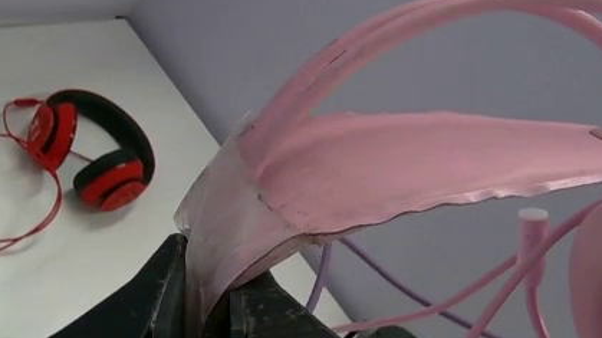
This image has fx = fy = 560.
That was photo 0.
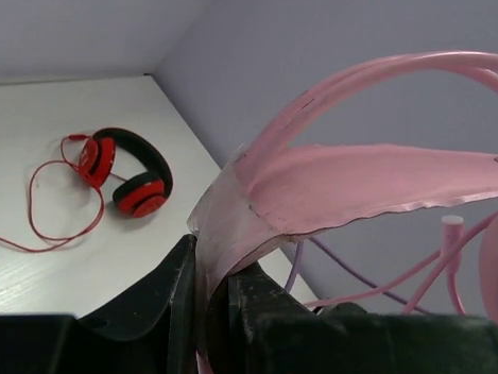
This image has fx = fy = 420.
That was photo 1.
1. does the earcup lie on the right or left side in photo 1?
Left
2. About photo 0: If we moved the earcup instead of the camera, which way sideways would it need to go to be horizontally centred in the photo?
Right
